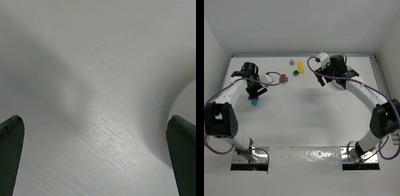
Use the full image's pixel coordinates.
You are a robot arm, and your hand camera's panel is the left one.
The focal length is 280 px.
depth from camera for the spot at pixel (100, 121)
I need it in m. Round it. ~0.33 meters
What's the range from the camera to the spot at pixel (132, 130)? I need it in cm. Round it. ~34 centimeters
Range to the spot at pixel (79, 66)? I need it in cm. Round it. ~32 centimeters
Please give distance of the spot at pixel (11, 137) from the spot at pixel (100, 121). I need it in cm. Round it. ~21 centimeters
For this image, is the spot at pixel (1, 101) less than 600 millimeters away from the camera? Yep
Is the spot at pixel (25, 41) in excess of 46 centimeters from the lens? Nope
